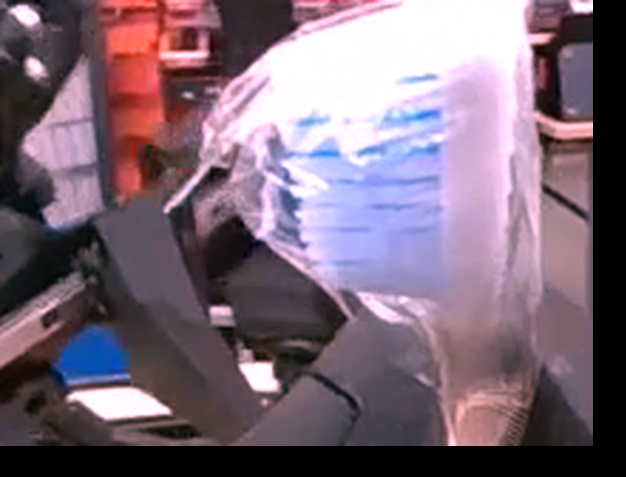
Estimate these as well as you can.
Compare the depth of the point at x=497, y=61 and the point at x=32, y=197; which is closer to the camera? The point at x=497, y=61 is closer.
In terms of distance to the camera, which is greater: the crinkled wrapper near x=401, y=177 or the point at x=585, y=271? The farther one is the point at x=585, y=271.
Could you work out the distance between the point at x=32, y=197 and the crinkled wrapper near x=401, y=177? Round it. roughly 20 centimetres
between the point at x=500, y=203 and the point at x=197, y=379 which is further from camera The point at x=197, y=379 is more distant.
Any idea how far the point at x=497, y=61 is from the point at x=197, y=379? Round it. Looks like 16 centimetres.
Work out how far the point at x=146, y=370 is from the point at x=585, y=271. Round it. I get 290 centimetres.
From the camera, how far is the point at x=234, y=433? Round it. Estimated at 22 centimetres.
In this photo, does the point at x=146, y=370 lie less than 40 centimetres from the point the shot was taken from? Yes.
